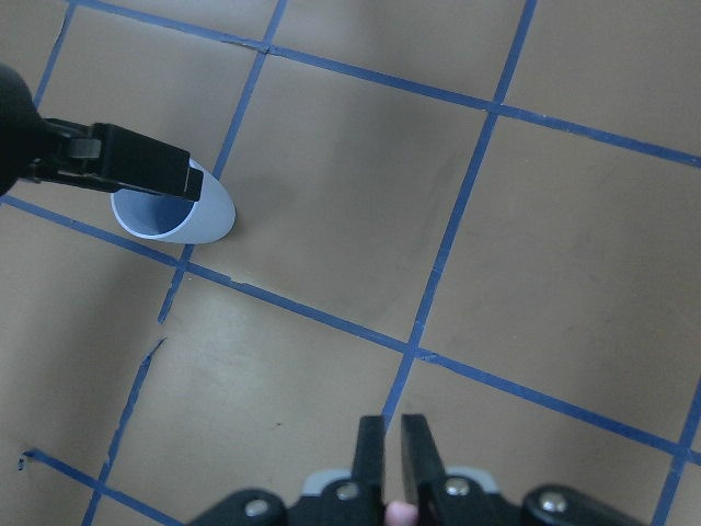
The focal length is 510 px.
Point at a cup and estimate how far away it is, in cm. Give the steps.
Location: (164, 218)
Opposite edges: (128, 232), (225, 190)
Span in the image = sqrt((225 - 128)^2 + (232 - 190)^2) = 106 px
Actual span: about 9.2 cm
Depth = focal length * actual span / span in the image = 510 * 9.2 / 106 = 44.3 cm
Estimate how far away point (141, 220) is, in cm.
45.2
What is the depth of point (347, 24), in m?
0.51
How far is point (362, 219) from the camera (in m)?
0.49
